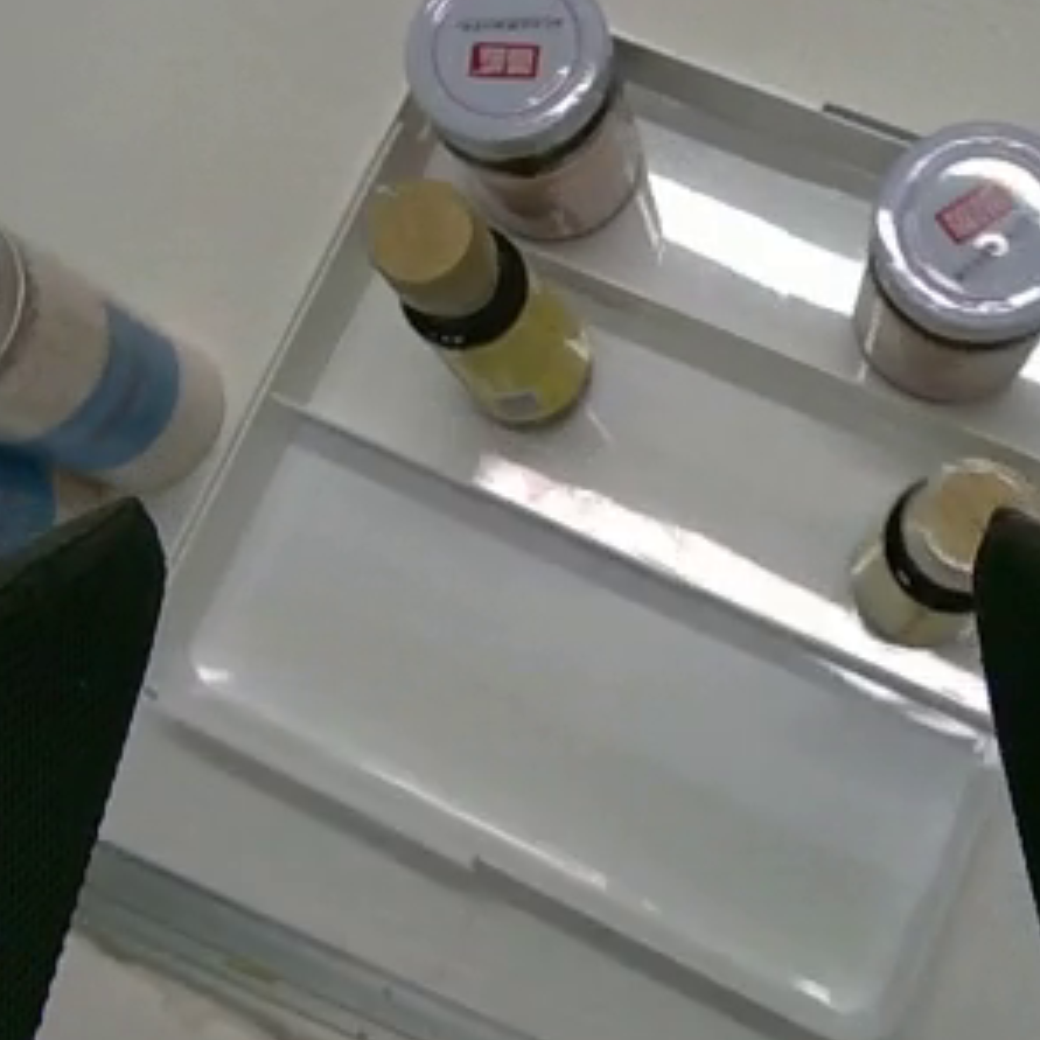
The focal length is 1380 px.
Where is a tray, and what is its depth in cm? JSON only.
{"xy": [569, 653], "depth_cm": 46.2}
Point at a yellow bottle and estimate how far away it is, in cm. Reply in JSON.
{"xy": [474, 302], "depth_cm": 35.6}
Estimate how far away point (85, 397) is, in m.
0.415
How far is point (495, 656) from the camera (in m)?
0.465
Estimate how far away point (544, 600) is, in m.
0.467
